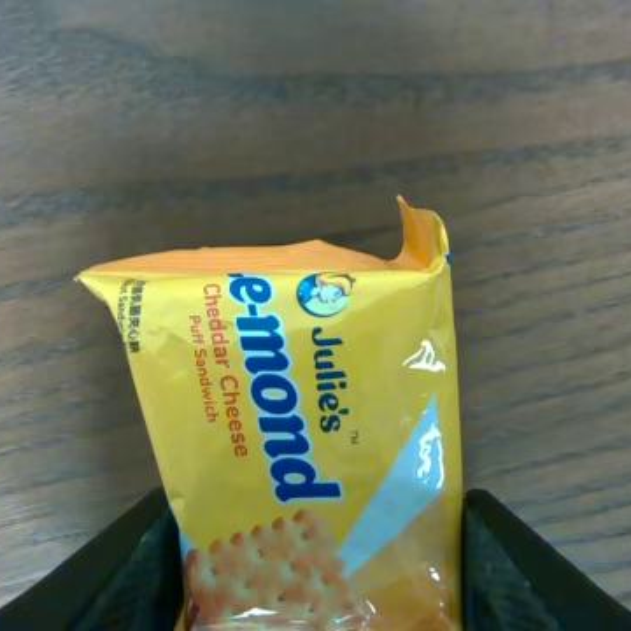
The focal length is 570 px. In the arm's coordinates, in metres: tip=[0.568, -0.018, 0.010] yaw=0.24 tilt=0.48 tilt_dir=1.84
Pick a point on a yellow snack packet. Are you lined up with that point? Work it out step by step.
Yellow snack packet: pixel (288, 340)
Where the gripper would land: (312, 518)
Error right in the image ≈ -0.003 m
Error up in the image ≈ 0.031 m
Image right, in the arm's axes = (cos(yaw), sin(yaw)) = (cos(0.24), sin(0.24)) = (0.971, 0.238)
Image up, in the arm's axes = (-sin(yaw), cos(yaw)) = (-0.238, 0.971)
Move = error right * image right + error up * image up = -0.003 * (0.971, 0.238) + 0.031 * (-0.238, 0.971) = (-0.010, 0.029) m
Target = tip + move = (0.568, -0.018) + (-0.010, 0.029) = (0.558, 0.011) m
Distance to move = sqrt((-0.010)^2 + 0.029^2) = 0.031 m
Lined up (within 0.02 m)? 0.031 >= 0.02, so no
